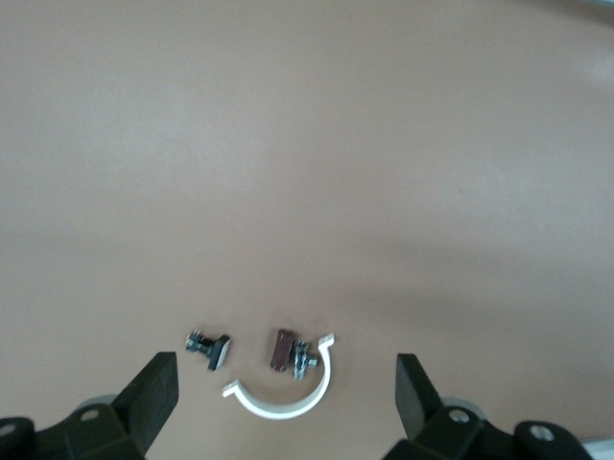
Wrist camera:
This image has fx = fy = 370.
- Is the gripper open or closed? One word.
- Open
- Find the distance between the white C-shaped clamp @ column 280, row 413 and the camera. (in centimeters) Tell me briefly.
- About 60.1 cm from the camera.
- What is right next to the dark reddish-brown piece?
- A small metallic fitting is right next to the dark reddish-brown piece, beside the white curved part.
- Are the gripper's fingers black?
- Yes, the gripper's fingers are black.
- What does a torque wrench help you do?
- It helps you tighten a bolt or nut to a specific torque.
